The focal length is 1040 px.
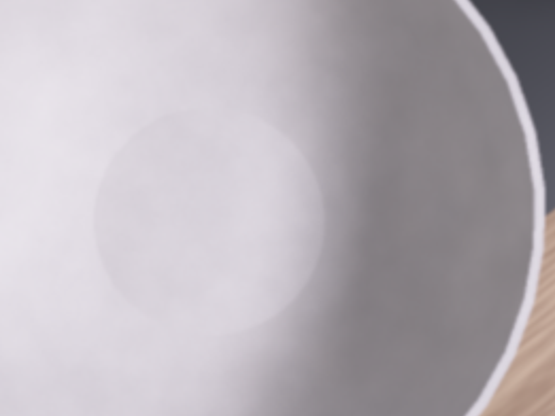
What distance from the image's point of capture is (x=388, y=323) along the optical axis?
1.167 feet

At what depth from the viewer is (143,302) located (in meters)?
0.36

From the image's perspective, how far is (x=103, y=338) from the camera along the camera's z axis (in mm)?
360

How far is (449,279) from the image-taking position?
0.34 metres

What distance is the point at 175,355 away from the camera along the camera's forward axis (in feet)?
1.19

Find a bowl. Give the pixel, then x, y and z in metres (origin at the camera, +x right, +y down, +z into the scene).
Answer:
(194, 213), at (-0.029, 0.002, 0.368)
